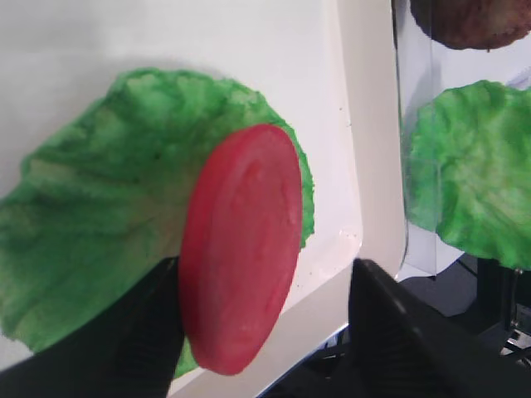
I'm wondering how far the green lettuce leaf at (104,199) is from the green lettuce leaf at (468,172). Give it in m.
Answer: 0.204 meters
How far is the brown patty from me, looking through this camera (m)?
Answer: 0.174 meters
